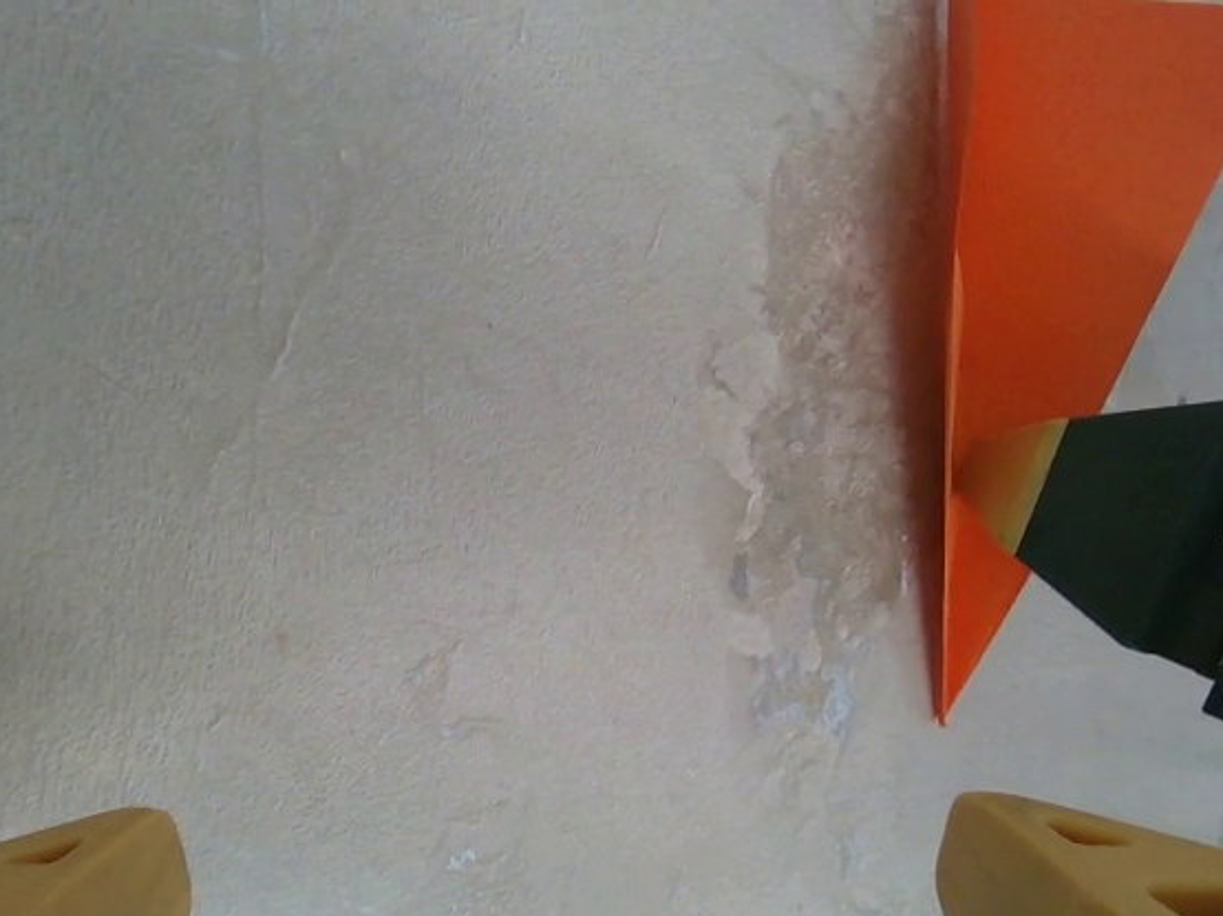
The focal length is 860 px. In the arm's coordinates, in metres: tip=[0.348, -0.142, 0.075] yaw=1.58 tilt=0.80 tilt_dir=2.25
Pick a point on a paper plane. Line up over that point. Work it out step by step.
Paper plane: at (1054, 243)
Where the gripper would land: (325, 737)
Gap right in the picture: about 0.186 m
Gap up in the picture: about 0.111 m
Picture right, in the arm's axes = (cos(yaw), sin(yaw)) = (cos(1.58), sin(1.58)) = (-0.009, 1.000)
Picture up, in the arm's axes = (-sin(yaw), cos(yaw)) = (-1.000, -0.009)
Move = gap right * picture right + gap up * picture up = 0.186 * (-0.009, 1.000) + 0.111 * (-1.000, -0.009) = (-0.113, 0.185) m
Goal = tip + move = (0.348, -0.142) + (-0.113, 0.185) = (0.235, 0.043) m
Length of the move = sqrt((-0.113)^2 + 0.185^2) = 0.217 m
Lined up to begin with (within 0.02 m)? 0.217 >= 0.02, so no
